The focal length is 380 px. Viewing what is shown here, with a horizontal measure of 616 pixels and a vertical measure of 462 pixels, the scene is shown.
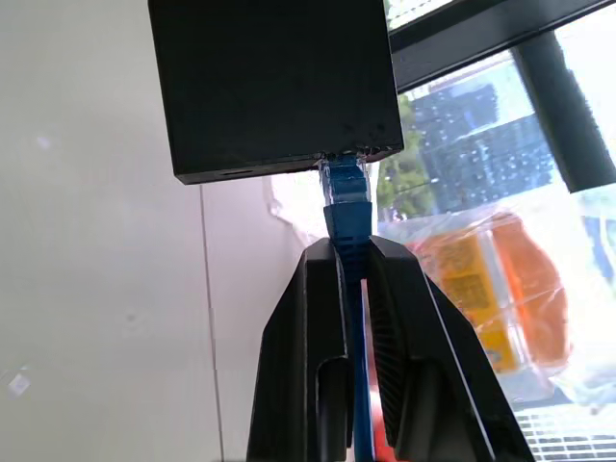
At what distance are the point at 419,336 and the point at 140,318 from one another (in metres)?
0.16

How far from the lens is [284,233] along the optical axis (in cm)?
38.8

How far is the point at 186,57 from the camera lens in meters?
0.09

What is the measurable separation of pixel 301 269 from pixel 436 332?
0.101 feet

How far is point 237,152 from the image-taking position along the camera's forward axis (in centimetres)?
9.4

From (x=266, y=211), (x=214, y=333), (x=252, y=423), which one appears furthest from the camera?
(x=266, y=211)

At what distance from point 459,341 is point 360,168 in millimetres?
48

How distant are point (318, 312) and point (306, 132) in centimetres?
4.8

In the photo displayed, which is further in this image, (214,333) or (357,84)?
(214,333)

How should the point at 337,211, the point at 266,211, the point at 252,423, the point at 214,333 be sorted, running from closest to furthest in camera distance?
1. the point at 252,423
2. the point at 337,211
3. the point at 214,333
4. the point at 266,211

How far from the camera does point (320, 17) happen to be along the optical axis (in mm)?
94

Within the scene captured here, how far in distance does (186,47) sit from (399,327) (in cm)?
8.2

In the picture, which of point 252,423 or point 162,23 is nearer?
point 252,423

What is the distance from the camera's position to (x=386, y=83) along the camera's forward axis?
0.09 metres

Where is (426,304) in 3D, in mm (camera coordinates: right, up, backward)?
(22, -13, -67)

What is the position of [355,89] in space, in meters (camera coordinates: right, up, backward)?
(0.013, 0.035, -0.094)

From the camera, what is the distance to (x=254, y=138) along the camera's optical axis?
0.310 ft

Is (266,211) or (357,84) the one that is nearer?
(357,84)

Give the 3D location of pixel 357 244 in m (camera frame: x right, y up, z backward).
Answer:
(0.013, -0.003, -0.092)

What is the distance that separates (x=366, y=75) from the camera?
0.307 feet

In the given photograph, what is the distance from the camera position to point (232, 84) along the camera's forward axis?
9.4 centimetres

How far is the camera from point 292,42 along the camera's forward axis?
95 millimetres

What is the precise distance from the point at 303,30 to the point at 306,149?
0.099ft
